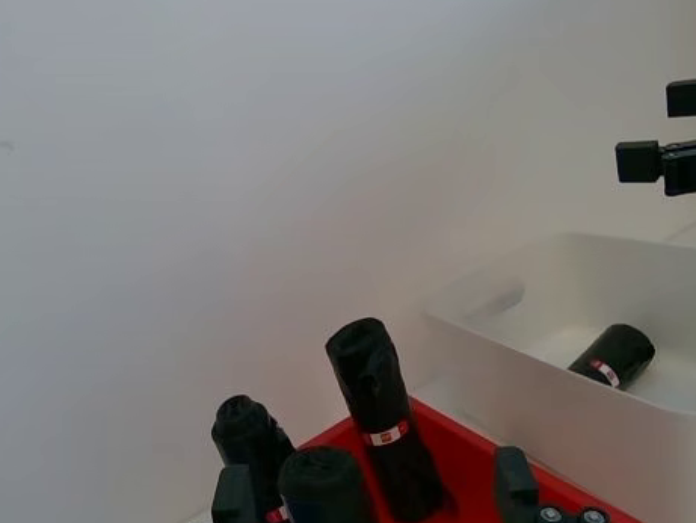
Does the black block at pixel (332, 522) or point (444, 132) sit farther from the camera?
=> The farther one is point (444, 132).
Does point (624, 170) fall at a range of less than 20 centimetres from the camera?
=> No.
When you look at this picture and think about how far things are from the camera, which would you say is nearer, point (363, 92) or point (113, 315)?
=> Point (113, 315) is closest.
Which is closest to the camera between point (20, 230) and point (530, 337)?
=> Pretty sure it's point (20, 230).
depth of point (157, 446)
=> Close to 50.2 centimetres.
